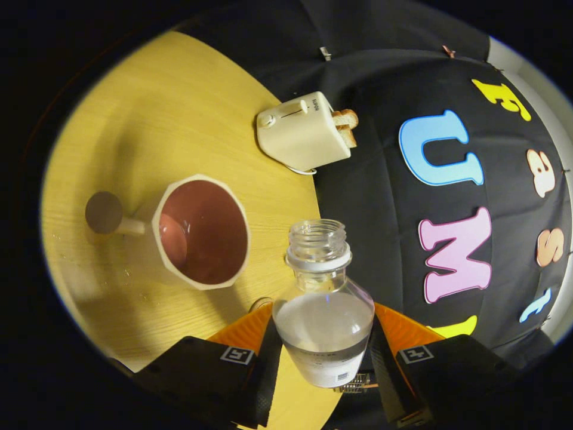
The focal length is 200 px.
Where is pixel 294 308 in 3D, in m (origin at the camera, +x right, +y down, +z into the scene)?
(0.002, 0.059, 0.097)

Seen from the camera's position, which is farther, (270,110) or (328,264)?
(270,110)

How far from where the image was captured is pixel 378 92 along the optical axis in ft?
1.97

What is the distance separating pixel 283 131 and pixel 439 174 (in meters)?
0.52

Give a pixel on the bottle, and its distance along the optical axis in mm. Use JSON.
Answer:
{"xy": [323, 310], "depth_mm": 90}

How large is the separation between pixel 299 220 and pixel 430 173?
0.46m

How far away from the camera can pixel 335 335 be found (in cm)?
8.2

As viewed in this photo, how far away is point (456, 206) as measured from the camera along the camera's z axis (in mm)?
452

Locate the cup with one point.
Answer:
(202, 233)

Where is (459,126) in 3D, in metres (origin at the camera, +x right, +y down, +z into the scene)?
(0.604, -0.399, 0.434)

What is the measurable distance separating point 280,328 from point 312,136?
372mm

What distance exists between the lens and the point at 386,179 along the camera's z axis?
22.52 inches

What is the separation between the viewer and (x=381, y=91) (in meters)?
0.60

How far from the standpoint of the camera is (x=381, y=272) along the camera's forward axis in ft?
1.85

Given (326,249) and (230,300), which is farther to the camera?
(230,300)

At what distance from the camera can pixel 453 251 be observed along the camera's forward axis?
450 mm

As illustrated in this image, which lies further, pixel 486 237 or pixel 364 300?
pixel 486 237

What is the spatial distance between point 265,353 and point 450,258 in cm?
66.2

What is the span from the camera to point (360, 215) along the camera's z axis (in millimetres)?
607
